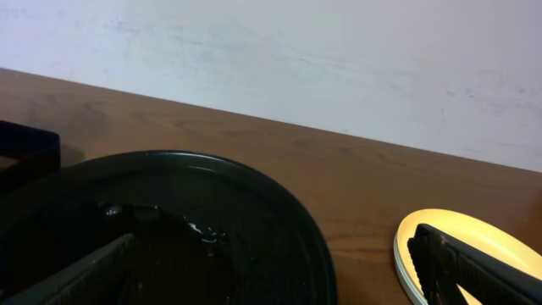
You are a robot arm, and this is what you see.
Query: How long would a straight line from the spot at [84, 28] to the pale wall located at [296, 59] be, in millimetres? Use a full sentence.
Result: The distance of the spot at [84, 28] from the pale wall located at [296, 59] is about 466 millimetres.
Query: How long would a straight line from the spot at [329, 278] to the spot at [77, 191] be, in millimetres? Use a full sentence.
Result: The distance of the spot at [329, 278] from the spot at [77, 191] is about 312 millimetres.
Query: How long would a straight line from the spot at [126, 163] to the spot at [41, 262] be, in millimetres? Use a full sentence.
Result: The distance of the spot at [126, 163] from the spot at [41, 262] is about 156 millimetres.
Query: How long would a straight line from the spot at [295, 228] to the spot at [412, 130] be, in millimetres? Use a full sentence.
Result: The distance of the spot at [295, 228] from the spot at [412, 130] is about 408 millimetres.
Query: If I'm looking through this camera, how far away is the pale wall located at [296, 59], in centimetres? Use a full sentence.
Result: Along the camera's viewing axis, the pale wall located at [296, 59] is 56.0 centimetres out.
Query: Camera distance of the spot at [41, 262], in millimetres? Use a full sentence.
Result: In camera coordinates, the spot at [41, 262] has a depth of 254 millimetres.
